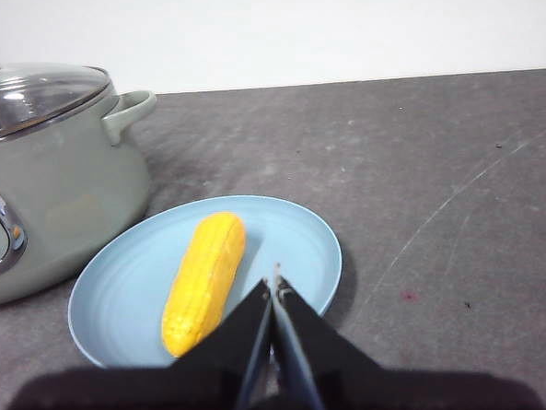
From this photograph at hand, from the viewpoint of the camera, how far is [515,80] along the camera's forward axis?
63.7cm

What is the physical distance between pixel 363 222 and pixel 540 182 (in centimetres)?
17.4

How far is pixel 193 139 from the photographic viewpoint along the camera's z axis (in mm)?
621

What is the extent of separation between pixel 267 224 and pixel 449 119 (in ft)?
1.046

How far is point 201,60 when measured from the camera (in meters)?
0.804

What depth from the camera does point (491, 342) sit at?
0.835ft

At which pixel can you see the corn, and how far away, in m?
[203,281], 0.282 m

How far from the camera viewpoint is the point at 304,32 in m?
0.727

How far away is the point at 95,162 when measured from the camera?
33.8 cm

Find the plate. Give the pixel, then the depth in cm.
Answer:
(120, 302), 32.1 cm

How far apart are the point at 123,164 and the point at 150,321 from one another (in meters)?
0.145

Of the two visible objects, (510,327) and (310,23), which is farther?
(310,23)

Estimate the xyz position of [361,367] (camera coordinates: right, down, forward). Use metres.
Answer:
(0.017, 0.031, 0.080)

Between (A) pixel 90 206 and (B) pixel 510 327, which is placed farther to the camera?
(A) pixel 90 206

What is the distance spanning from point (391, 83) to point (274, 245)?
1.562 ft

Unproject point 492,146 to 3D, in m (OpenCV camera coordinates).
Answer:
(0.245, -0.065, 0.466)

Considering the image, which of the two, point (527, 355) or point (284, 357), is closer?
point (284, 357)

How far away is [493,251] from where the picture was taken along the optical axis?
0.322 meters

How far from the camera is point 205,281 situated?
0.282 meters
